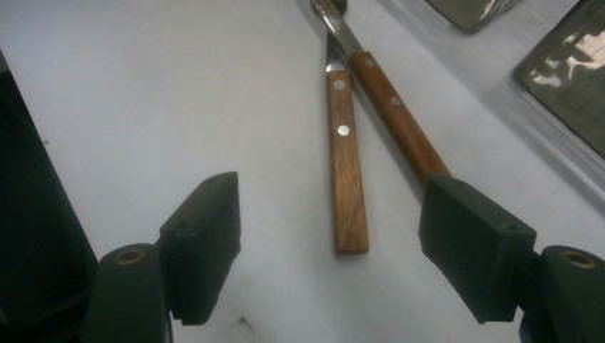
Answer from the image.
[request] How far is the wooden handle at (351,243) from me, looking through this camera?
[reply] about 14.3cm
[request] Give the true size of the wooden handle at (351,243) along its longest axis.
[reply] about 9.6cm
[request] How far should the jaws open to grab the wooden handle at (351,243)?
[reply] about 1.3cm
